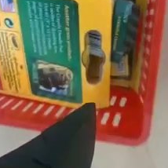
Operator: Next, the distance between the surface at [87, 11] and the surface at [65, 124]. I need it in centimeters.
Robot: Around 8.4 cm, point to point.
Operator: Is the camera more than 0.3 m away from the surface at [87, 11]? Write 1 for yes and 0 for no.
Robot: 0
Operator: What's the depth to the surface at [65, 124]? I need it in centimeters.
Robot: Close to 8.5 cm.
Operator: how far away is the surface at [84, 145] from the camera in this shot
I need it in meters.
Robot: I'd estimate 0.086 m.
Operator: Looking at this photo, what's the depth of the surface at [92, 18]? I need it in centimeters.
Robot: Its depth is about 14.9 cm.
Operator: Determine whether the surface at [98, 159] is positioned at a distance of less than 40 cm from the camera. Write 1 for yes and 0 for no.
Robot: 1
